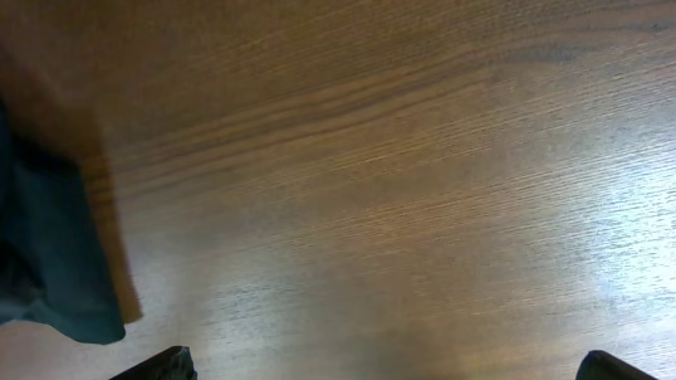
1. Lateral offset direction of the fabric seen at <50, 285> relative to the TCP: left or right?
Left
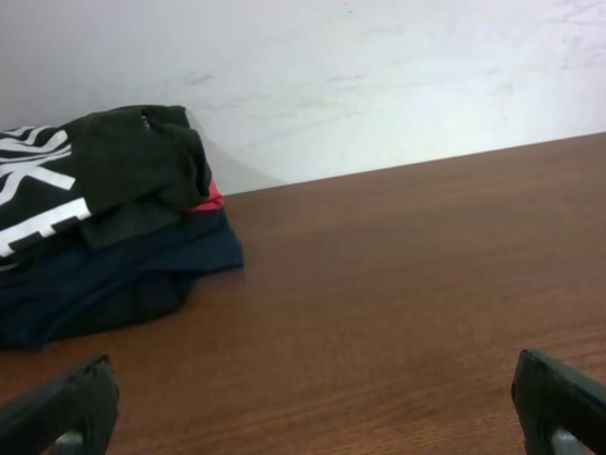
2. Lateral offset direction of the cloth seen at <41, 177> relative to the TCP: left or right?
Left
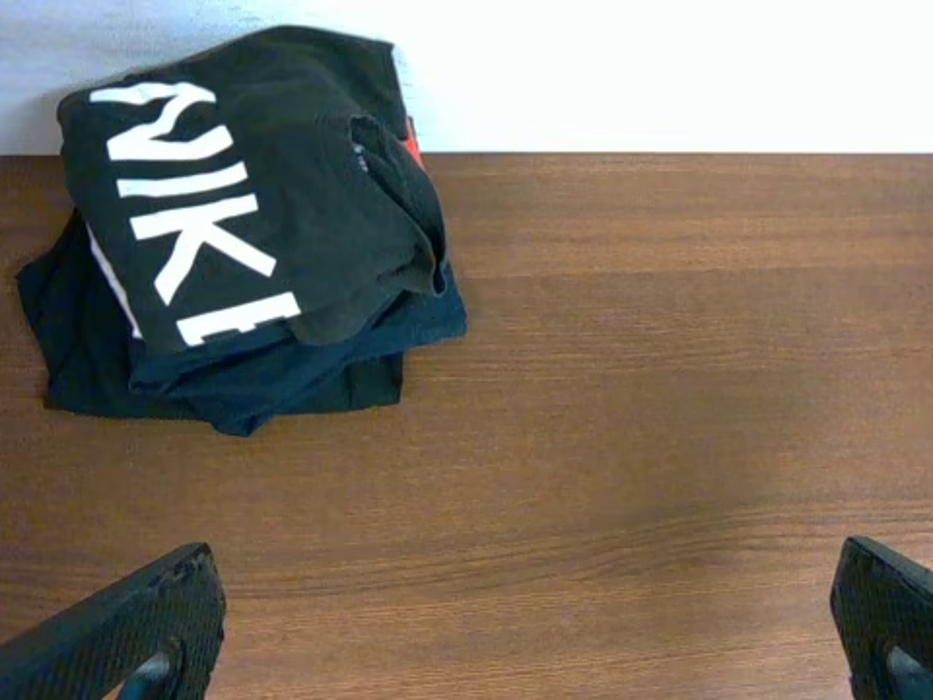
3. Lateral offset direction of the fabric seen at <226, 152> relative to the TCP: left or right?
Left
